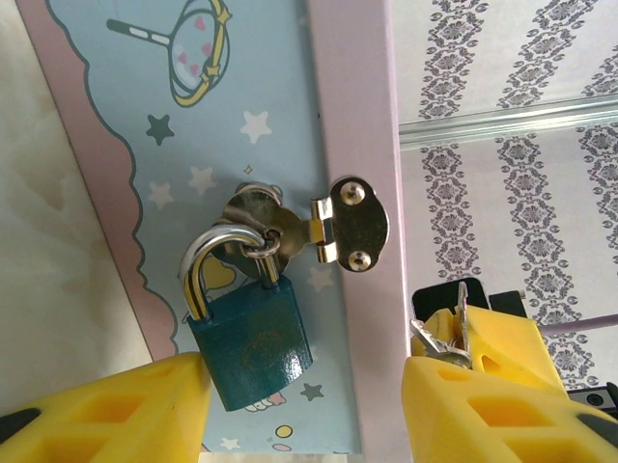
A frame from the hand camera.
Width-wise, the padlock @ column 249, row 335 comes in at 2.4cm.
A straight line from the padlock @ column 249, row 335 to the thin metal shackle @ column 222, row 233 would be 2.4cm long.
